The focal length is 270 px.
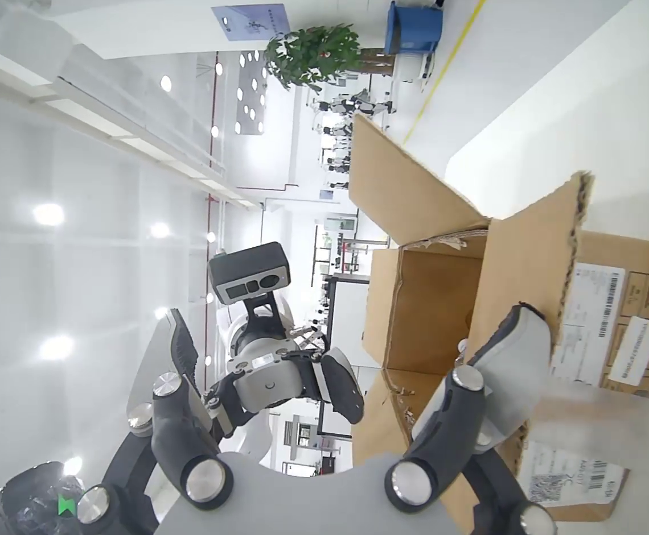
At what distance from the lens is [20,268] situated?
2676mm

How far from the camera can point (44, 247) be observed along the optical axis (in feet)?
9.471

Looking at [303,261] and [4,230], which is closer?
[4,230]

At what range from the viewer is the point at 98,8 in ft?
7.566

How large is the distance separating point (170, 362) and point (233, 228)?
6287 mm

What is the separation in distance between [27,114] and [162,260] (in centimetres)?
255.7

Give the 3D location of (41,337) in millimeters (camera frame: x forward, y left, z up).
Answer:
(2870, 3274, -818)

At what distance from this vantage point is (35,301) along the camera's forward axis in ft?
9.202

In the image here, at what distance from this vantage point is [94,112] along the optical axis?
9.767 feet

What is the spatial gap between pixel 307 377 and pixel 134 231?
4.841 m

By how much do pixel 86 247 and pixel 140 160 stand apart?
1.539m

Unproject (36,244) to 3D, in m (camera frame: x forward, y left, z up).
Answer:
(2.811, 3.236, 0.263)

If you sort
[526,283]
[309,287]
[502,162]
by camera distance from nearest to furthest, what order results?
1. [526,283]
2. [502,162]
3. [309,287]

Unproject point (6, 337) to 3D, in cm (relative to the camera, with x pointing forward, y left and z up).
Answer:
(254.3, 336.1, -73.8)

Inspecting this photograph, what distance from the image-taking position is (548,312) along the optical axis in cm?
12.4

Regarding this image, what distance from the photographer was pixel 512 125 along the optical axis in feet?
1.527

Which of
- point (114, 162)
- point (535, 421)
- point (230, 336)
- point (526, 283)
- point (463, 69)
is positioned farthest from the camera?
point (114, 162)

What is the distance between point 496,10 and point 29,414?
5651mm

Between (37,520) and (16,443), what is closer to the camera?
(37,520)

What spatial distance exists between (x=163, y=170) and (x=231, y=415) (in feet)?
16.114

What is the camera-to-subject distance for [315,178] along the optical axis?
568.0 centimetres

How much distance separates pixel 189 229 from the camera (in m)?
5.167

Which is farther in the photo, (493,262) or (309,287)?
(309,287)
